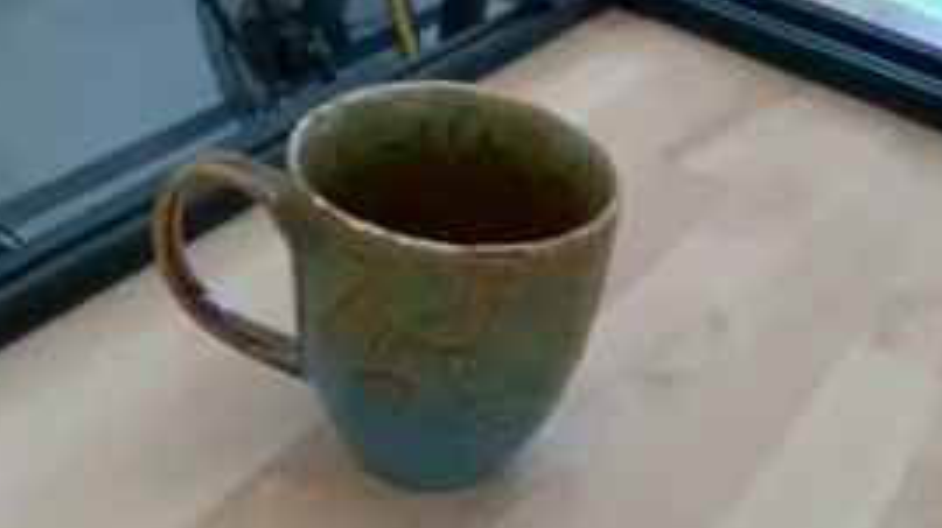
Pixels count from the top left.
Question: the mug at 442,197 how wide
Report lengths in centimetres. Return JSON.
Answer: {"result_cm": 11.2}

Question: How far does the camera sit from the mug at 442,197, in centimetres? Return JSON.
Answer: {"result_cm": 40.0}

